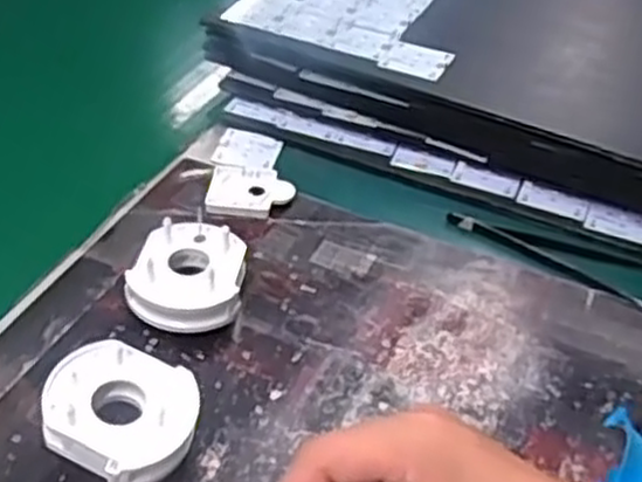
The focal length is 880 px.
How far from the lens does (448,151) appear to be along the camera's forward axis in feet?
2.00

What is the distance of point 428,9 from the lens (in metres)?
0.69

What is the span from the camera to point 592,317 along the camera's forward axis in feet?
1.69

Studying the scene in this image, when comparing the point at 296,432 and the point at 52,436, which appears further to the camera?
the point at 296,432

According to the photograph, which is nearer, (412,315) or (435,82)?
(412,315)

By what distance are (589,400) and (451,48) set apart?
0.28m

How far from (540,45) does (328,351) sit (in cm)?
31.2

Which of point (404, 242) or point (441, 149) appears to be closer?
point (404, 242)

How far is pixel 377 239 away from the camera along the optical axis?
558 mm

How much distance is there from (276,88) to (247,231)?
0.15 metres

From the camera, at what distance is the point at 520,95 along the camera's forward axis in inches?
23.51

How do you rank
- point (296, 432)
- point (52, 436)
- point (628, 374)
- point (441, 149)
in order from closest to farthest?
1. point (52, 436)
2. point (296, 432)
3. point (628, 374)
4. point (441, 149)

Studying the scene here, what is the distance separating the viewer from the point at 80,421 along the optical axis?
395 mm

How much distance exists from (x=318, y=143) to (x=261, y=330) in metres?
0.18

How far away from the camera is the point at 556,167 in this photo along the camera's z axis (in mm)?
577

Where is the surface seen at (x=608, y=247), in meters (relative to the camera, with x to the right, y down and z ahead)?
(0.178, 0.003, 0.562)

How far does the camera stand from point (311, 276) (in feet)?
1.73

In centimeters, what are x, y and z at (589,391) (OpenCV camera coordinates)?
(13.9, 7.8, 47.6)

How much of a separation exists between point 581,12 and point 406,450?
0.48 meters

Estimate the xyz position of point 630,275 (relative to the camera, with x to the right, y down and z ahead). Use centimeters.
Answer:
(18.5, 2.0, 54.5)

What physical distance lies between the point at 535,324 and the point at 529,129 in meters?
0.14

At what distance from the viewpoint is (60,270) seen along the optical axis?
1.691ft

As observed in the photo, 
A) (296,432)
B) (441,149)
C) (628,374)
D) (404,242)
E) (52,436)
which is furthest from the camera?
(441,149)
